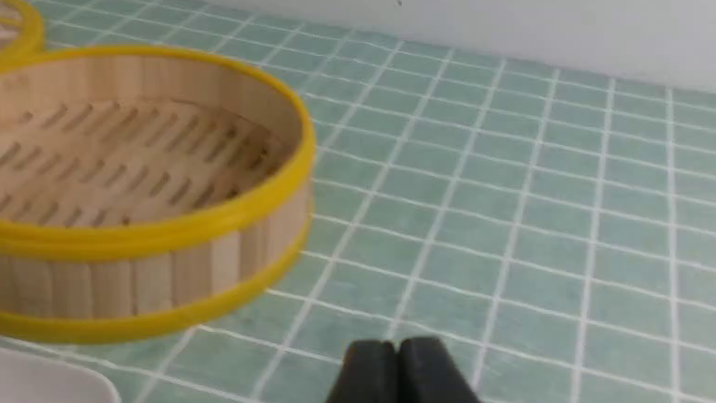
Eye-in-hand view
Q1. How far is point [497, 141] from me, looking through this camera (inches)? Just the number.
A1. 26.1

Q2. what is distance between point [355, 74] and point [387, 229]
Give it in inches. Just the number.
A2. 9.7

Q3. Could you check which is nearer to the camera, point [418, 38] or point [395, 214]?
A3. point [395, 214]

Q4. How far away does point [355, 74] sit from the point where this was shot (inches)? Just the number.
A4. 29.8

Q5. Give me the direct distance from point [468, 163] to point [497, 141]. Give it in inches. Just the number.
A5. 1.7

Q6. Hey, which is nearer the camera, point [565, 156] or point [387, 229]?
A6. point [387, 229]

